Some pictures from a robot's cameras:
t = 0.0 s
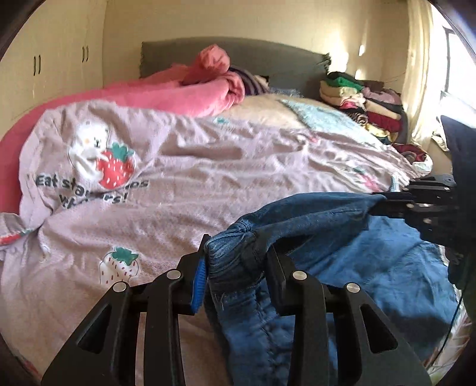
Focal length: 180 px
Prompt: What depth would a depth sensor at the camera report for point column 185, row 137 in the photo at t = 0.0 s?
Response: 37.9 centimetres

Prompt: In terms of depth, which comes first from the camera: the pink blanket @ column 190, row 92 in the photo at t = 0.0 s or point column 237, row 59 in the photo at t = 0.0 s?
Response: the pink blanket @ column 190, row 92 in the photo at t = 0.0 s

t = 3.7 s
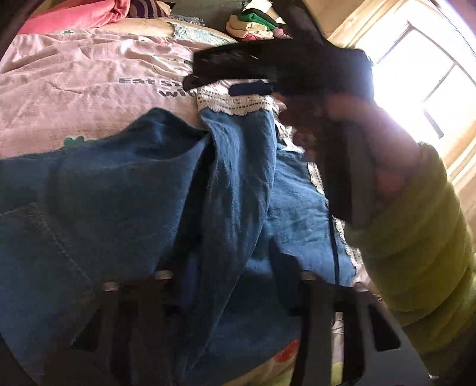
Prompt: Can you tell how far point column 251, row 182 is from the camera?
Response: 15.0 centimetres

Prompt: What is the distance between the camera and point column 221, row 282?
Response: 10.4 centimetres

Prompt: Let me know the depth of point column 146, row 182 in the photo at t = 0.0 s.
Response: 28.0 centimetres

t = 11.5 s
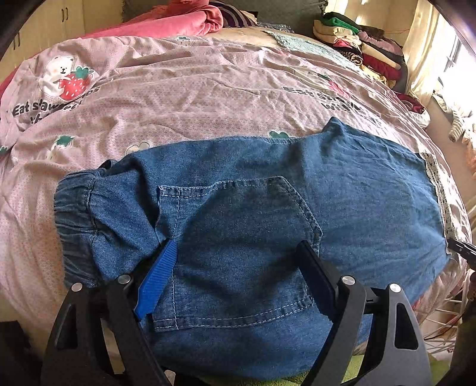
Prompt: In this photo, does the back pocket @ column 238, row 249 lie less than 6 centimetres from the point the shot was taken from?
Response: no

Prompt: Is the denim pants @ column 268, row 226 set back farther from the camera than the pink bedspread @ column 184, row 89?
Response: no

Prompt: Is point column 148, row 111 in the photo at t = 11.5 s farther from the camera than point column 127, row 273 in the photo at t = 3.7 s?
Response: yes

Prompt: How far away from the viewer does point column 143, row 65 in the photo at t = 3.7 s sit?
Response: 21.0 centimetres

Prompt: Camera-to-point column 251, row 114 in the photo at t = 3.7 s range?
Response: 21.6 centimetres

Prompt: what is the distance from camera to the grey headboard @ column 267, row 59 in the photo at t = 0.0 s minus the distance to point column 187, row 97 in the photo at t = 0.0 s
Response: 94.1 centimetres

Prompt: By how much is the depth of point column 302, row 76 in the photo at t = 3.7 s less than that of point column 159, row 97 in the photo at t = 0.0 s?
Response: 38.2 centimetres

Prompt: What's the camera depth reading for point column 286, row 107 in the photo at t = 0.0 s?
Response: 101.8 centimetres

